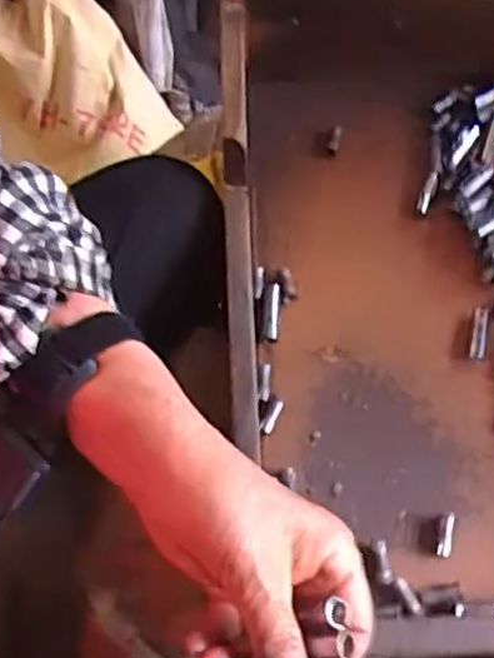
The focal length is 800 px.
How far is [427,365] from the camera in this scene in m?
0.547

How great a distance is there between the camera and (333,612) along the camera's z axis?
1.117 ft

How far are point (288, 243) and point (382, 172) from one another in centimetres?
9.4

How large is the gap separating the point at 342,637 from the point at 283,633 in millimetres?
27

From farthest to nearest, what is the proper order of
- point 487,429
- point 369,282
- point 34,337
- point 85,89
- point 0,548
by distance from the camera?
point 0,548
point 85,89
point 369,282
point 487,429
point 34,337

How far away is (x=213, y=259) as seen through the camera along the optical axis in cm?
56.9

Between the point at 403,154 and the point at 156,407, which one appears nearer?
the point at 156,407

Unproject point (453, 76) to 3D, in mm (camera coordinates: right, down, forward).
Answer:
(165, -201, 631)

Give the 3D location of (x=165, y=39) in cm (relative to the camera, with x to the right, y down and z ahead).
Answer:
(-11.0, -39.4, 108.7)

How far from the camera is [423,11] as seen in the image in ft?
1.919

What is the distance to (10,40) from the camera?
82.1 cm

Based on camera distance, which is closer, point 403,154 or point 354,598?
point 354,598

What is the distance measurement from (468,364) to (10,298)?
0.313 meters

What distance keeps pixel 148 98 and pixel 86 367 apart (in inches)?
25.60

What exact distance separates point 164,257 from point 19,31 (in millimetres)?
395

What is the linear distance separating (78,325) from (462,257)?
30.4 cm

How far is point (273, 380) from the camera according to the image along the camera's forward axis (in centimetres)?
54.1

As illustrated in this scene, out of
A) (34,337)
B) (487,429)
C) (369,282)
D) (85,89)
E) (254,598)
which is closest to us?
(254,598)

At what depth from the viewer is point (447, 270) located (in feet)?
1.880

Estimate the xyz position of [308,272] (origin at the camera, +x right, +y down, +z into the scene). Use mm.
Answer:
(45, -42, 585)

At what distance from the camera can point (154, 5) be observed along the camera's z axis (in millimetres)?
1050

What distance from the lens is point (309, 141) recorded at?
630mm

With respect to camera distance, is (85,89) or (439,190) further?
(85,89)
